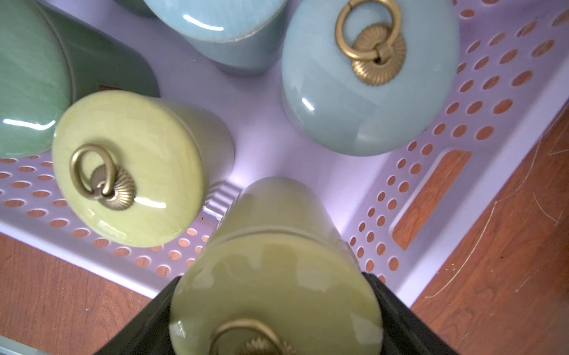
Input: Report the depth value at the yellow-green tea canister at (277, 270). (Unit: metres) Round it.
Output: 0.07 metres
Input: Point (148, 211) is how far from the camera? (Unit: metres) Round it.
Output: 0.10 metres
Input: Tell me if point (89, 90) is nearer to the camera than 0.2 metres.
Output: Yep
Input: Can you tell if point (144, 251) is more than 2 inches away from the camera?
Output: Yep
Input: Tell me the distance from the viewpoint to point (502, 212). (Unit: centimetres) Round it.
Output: 19 centimetres
